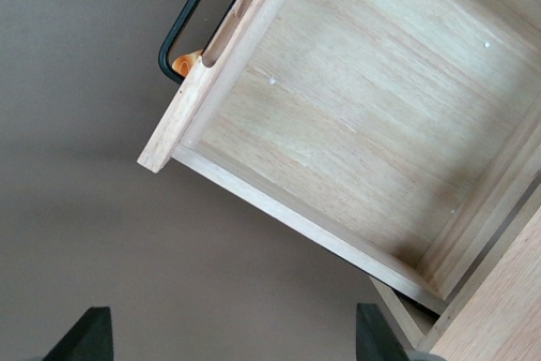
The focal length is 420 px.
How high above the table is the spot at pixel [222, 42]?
The spot at pixel [222, 42] is 29.0 centimeters above the table.

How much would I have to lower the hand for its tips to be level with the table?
The tool tip's height over the table is 44.8 centimeters.

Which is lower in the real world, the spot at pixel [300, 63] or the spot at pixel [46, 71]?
The one that's lower is the spot at pixel [46, 71].

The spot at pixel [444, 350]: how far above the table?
Measured up from the table, the spot at pixel [444, 350] is at 32.0 centimeters.

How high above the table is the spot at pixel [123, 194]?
Measured up from the table, the spot at pixel [123, 194] is at 0.0 centimeters.

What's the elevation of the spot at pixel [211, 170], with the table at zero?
Relative to the table, the height of the spot at pixel [211, 170] is 26.7 centimeters.

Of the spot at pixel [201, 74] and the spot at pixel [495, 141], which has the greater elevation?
The one that's higher is the spot at pixel [201, 74].

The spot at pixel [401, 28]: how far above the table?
The spot at pixel [401, 28] is 19.8 centimeters above the table.

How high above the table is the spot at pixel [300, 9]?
The spot at pixel [300, 9] is 20.0 centimeters above the table.

